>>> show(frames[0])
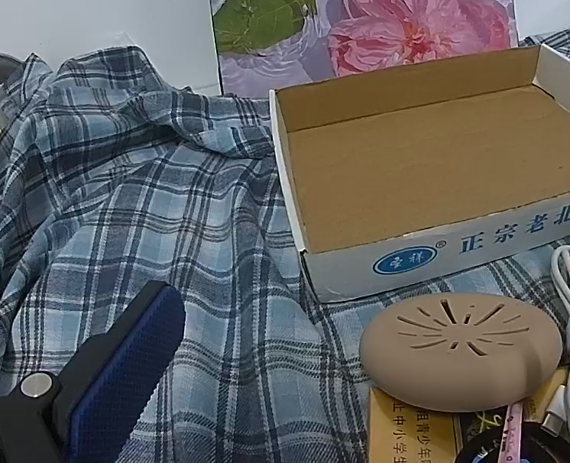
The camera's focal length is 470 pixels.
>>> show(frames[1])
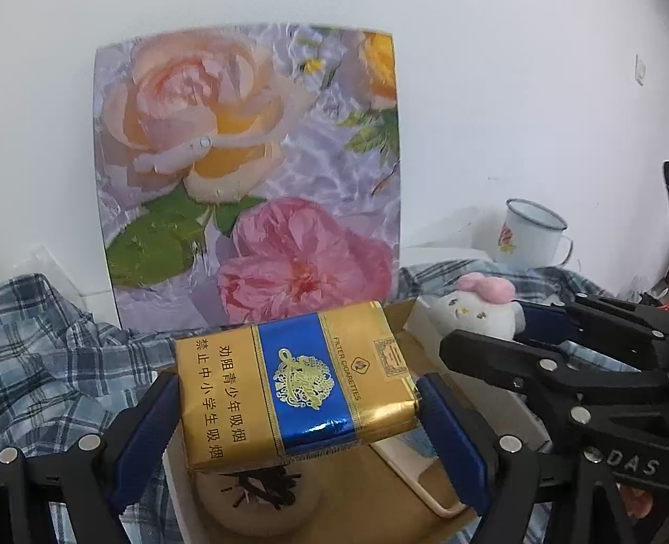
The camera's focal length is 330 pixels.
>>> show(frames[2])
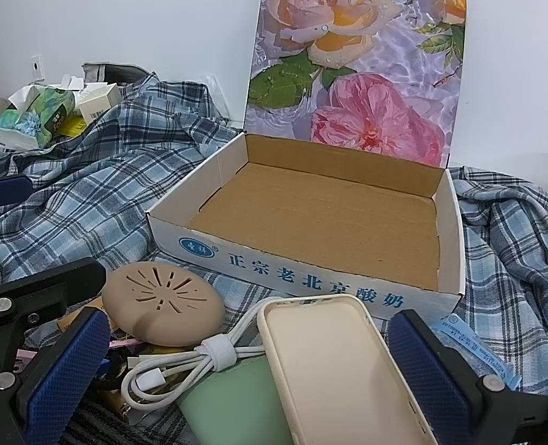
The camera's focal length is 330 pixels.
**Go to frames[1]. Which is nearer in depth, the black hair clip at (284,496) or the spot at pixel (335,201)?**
black hair clip at (284,496)

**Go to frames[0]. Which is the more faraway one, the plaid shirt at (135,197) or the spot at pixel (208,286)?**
plaid shirt at (135,197)

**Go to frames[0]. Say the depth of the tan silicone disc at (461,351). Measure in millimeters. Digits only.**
160

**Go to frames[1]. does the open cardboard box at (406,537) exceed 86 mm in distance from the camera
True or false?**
True.

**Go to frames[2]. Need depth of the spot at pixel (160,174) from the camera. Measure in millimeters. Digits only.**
383

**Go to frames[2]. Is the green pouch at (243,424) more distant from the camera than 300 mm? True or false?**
False.

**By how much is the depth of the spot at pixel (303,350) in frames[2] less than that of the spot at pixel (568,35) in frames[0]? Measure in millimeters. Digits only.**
219

